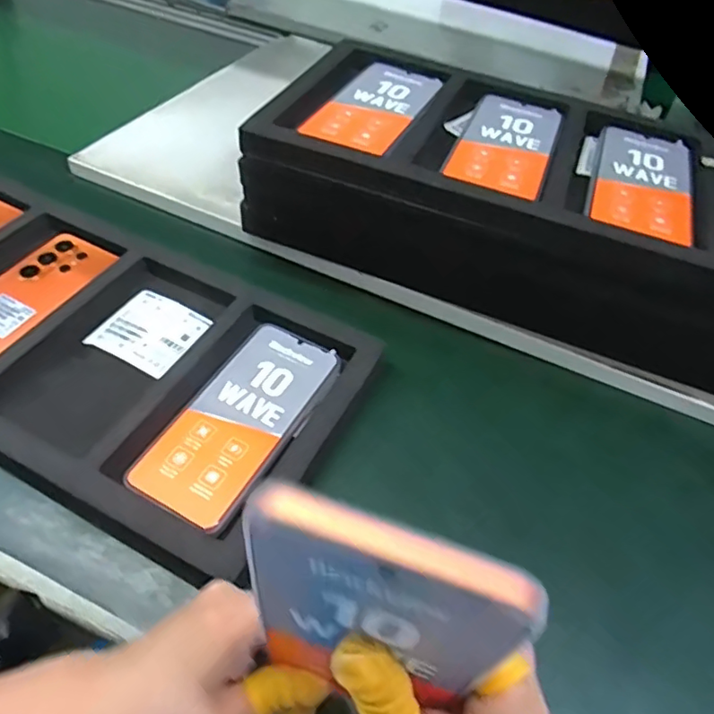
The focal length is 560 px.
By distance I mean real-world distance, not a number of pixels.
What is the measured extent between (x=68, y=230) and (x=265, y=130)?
9.03 inches

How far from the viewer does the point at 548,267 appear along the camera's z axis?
0.433 meters

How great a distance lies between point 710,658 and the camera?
1.161 ft

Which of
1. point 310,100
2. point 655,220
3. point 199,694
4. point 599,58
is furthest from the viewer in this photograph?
point 599,58

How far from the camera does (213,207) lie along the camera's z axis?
1.882 feet

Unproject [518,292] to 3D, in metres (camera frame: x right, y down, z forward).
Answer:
(0.135, -0.054, 0.474)

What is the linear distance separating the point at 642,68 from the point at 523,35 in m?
0.223

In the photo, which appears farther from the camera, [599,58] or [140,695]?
[599,58]

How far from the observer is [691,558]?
0.399 metres

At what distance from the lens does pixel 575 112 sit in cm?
51.1

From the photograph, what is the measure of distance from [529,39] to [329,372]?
889 mm

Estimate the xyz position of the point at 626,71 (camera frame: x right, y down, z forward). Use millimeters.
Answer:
(445, -471, 932)

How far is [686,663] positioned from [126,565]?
0.359m

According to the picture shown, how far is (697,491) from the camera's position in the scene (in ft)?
1.429

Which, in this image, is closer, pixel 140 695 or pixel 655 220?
pixel 140 695

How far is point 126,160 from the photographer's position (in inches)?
25.54

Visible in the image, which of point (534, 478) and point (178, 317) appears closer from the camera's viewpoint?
point (534, 478)

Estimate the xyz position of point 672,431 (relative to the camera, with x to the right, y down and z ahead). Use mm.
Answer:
(260, 62, 466)

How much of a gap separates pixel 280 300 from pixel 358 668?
0.349m

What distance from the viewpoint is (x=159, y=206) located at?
1.948ft

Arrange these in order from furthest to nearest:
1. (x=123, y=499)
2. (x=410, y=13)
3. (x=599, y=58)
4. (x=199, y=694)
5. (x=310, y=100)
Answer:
(x=410, y=13) > (x=599, y=58) > (x=310, y=100) > (x=123, y=499) > (x=199, y=694)

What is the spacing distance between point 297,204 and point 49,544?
31.6 centimetres

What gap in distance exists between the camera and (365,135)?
1.513ft
